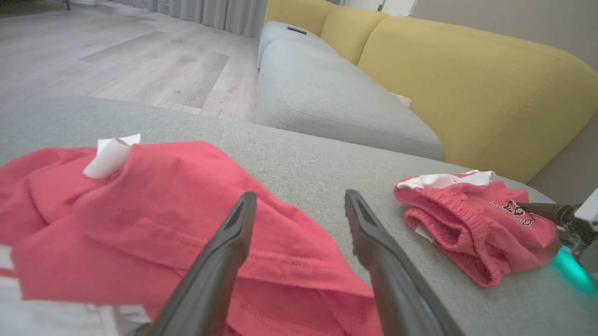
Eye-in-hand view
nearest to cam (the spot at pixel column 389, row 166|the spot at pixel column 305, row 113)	the spot at pixel column 389, row 166
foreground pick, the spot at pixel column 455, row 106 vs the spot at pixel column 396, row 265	the spot at pixel column 396, row 265
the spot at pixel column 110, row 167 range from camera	11 centimeters
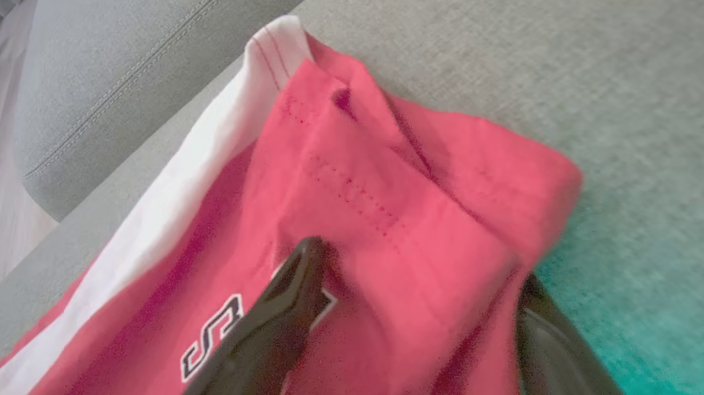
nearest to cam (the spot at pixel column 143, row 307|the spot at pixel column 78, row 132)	the spot at pixel column 143, row 307
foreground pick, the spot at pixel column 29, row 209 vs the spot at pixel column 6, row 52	the spot at pixel column 29, row 209
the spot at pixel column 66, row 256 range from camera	22 centimeters
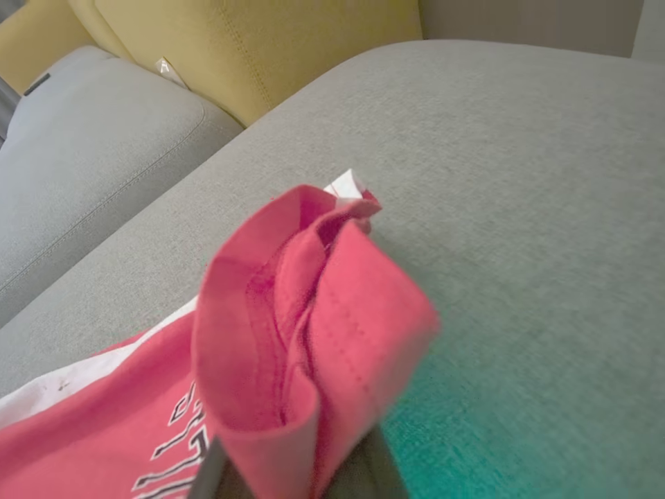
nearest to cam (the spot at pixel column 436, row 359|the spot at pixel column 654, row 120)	the spot at pixel column 436, row 359
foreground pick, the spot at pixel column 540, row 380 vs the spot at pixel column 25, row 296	the spot at pixel column 540, row 380
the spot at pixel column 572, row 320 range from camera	13 centimeters
